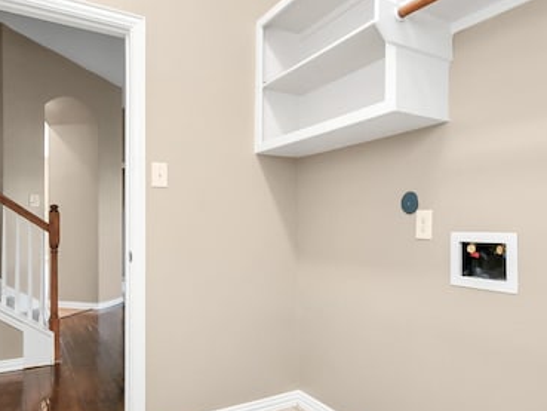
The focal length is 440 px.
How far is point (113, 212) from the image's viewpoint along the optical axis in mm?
5392

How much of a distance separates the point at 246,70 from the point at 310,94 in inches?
14.5

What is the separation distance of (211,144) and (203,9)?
2.26 ft

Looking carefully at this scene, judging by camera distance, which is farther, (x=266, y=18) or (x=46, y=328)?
(x=46, y=328)

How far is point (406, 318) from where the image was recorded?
5.99 ft

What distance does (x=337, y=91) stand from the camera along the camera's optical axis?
2.20 meters

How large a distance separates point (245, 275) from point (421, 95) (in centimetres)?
129

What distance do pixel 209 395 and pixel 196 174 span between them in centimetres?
115

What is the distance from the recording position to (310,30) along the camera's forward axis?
93.5 inches

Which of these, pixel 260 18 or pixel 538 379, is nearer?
pixel 538 379

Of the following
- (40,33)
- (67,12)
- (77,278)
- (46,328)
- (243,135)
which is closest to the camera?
(67,12)

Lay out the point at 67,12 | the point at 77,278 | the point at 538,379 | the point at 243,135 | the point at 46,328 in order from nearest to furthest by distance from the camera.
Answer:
the point at 538,379
the point at 67,12
the point at 243,135
the point at 46,328
the point at 77,278

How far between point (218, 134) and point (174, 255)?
0.67 metres

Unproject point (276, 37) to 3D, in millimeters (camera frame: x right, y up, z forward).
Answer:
(15, 907, 2400)

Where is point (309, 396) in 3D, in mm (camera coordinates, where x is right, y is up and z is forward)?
(200, -1086, 2433)

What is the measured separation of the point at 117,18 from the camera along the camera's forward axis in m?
2.05

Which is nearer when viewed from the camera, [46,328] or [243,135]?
[243,135]

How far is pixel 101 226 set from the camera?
532 cm

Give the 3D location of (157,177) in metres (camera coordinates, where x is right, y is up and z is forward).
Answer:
(-0.56, 0.13, 2.12)

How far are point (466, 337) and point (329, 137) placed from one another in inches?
38.5

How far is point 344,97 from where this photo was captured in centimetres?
215

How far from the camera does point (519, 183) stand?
1424mm

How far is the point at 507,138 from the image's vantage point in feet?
4.80
